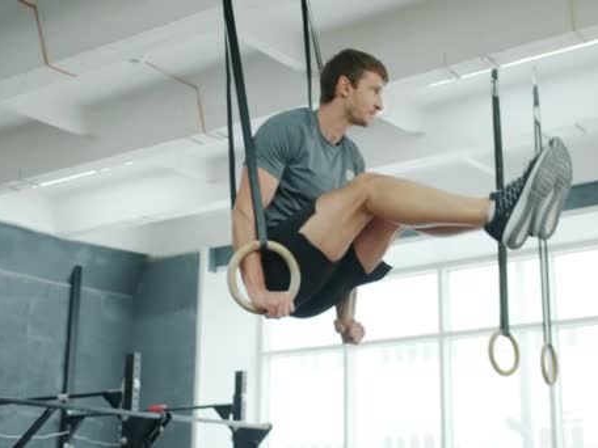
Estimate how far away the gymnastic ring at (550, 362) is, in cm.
478.9
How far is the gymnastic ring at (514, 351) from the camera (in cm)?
443.8
